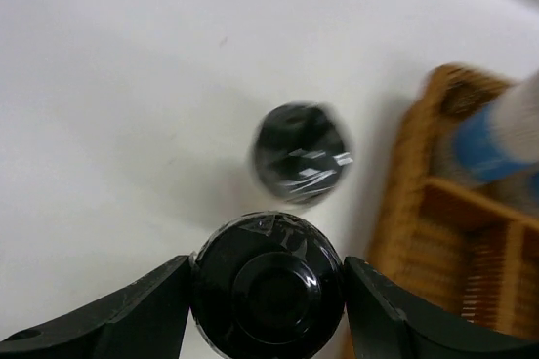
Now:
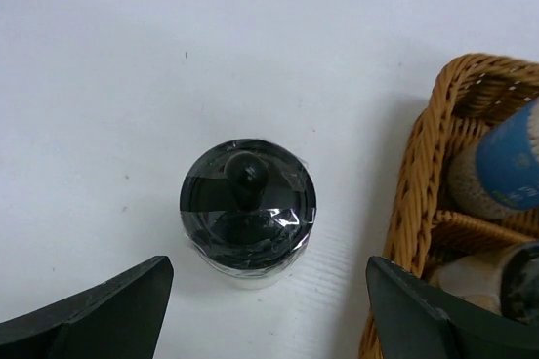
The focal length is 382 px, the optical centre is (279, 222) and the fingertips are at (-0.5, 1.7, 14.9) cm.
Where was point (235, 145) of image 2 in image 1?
[292, 106]
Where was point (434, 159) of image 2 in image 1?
[422, 139]
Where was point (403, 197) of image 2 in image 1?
[395, 169]
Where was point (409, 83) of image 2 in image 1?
[400, 84]
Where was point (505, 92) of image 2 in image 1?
[473, 96]
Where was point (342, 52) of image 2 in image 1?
[348, 54]
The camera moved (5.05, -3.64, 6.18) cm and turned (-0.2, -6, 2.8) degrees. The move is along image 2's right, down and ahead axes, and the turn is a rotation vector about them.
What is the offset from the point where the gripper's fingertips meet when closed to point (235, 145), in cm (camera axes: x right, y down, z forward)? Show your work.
In image 1: (292, 106)
Lens distortion: small
With the camera's turn undone = (292, 106) rotated by (0.2, 6, -2.8) degrees = (327, 102)
Disparity in x = 327 - 235 = 92 px
Pixels from centre = 327 - 279 = 48 px
Depth = (focal length * move right - pixels from centre * move ahead) / disparity = (382 * 5.05 - 48 * 6.18) / 92 = (1929.1 - 296.64) / 92 = 1632.46 / 92 = 17.7 cm
Right of the camera = (x - centre x) * depth / focal length = (235 - 279) * 17.7 / 382 = -2.0 cm
Down from the camera = (y - centre y) * depth / focal length = (145 - 222) * 17.7 / 382 = -3.6 cm
From the fingertips = (right, down, depth) - fingertips = (-2.0, -3.6, 17.7) - (-0.5, 1.7, 14.9) = (-1.5, -5.3, 2.8) cm
If I closed now, would that point be between the fingertips? no
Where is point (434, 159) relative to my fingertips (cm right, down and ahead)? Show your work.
In image 1: (422, 139)
Lens distortion: small
With the camera's turn undone = (422, 139) rotated by (0.2, 6, -2.8) degrees = (465, 126)
Disparity in y = 126 - 159 = -33 px
Pixels from centre = 126 - 222 = -96 px
Depth = (focal length * move down - pixels from centre * move ahead) / disparity = (382 * (-3.64) - (-96) * 6.18) / (-33) = (-1390.48 - (-593.28)) / (-33) = -797.2 / (-33) = 24.2 cm
Right of the camera = (x - centre x) * depth / focal length = (434 - 279) * 24.2 / 382 = 9.8 cm
Down from the camera = (y - centre y) * depth / focal length = (159 - 222) * 24.2 / 382 = -4.0 cm
From the fingertips = (right, down, depth) - fingertips = (9.8, -4.0, 24.2) - (-0.5, 1.7, 14.9) = (10.3, -5.7, 9.3) cm
If I closed now, would that point be between the fingertips? no
